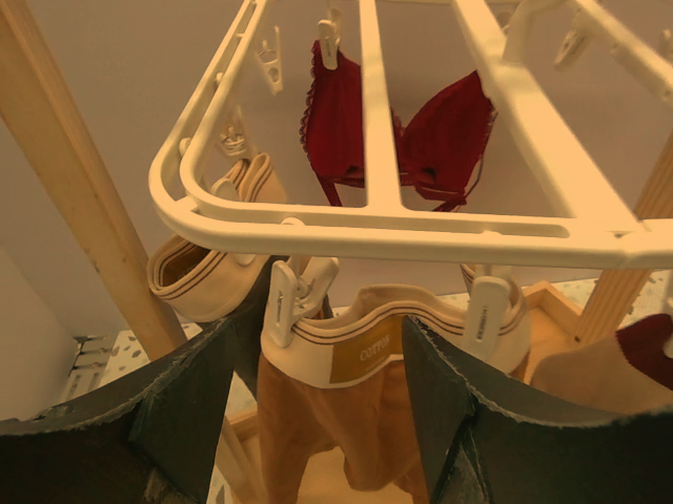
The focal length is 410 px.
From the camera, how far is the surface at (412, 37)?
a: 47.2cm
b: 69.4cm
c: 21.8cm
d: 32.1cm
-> a
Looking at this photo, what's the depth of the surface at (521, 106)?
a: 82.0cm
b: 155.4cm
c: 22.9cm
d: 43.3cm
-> c
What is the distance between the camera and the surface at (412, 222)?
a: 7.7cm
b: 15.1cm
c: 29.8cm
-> b
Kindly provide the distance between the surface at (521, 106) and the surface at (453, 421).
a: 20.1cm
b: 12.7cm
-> a
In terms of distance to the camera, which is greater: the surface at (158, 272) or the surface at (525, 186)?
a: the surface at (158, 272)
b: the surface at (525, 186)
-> b
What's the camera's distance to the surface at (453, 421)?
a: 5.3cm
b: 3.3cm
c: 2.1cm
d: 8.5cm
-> d
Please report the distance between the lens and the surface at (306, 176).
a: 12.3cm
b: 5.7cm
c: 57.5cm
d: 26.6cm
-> c
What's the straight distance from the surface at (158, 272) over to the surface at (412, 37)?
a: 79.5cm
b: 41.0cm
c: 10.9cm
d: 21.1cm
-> b
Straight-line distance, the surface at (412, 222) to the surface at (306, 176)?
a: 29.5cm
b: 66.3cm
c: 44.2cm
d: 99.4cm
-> c
